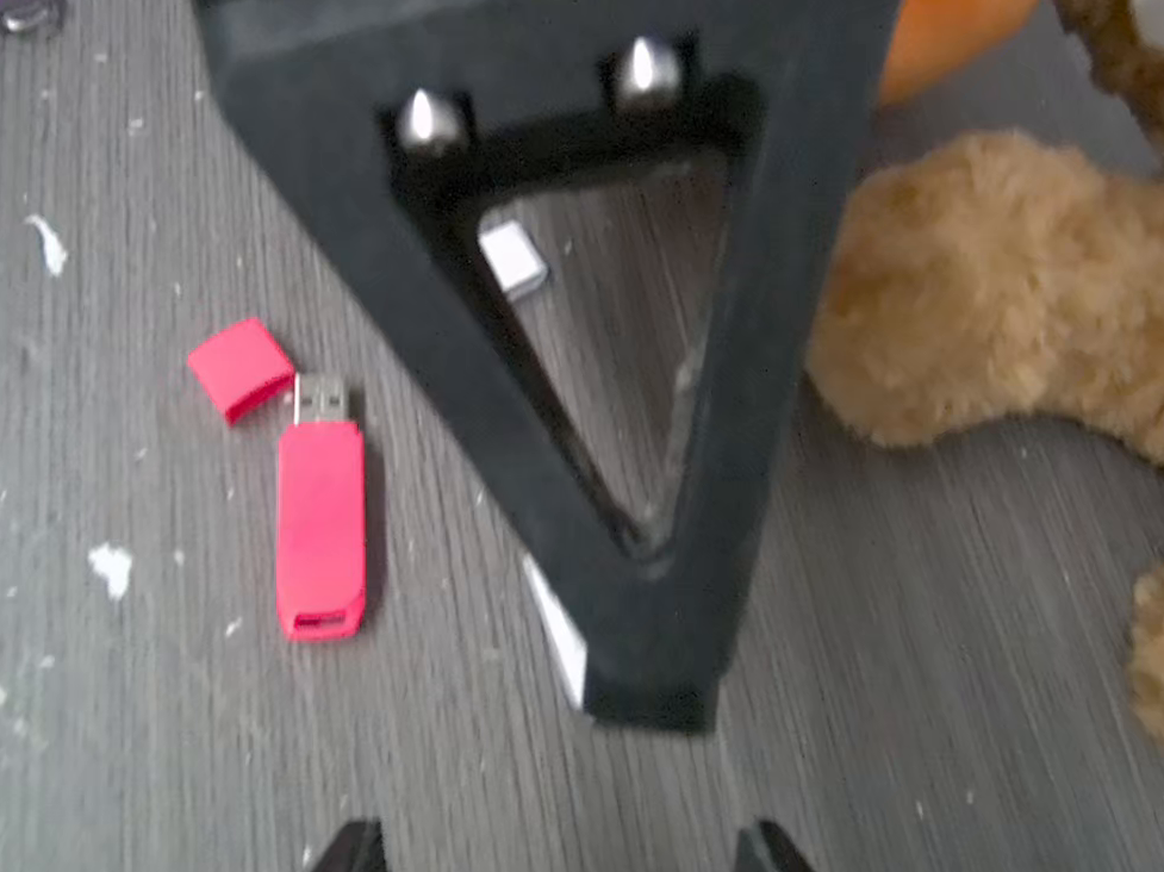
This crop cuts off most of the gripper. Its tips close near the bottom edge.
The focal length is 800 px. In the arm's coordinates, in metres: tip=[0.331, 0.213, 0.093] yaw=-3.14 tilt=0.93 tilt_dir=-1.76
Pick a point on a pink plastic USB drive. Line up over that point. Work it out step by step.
Pink plastic USB drive: at (319, 452)
Going straight down, the gripper lands at: (483, 837)
Gap right in the picture ≈ -0.042 m
Gap up in the picture ≈ 0.072 m
Picture right, in the arm's axes = (cos(yaw), sin(yaw)) = (cos(-3.14), sin(-3.14)) = (-1.000, -0.002)
Picture up, in the arm's axes = (-sin(yaw), cos(yaw)) = (0.002, -1.000)
Move = gap right × picture right + gap up × picture up = -0.042 × (-1.000, -0.002) + 0.072 × (0.002, -1.000) = (0.042, -0.072) m
Target = tip + move = (0.331, 0.213) + (0.042, -0.072) = (0.373, 0.141) m
Length of the move = √(0.042² + (-0.072)²) = 0.083 m
Lined up before the move (within 0.02 m)? 0.083 ≥ 0.02, so no
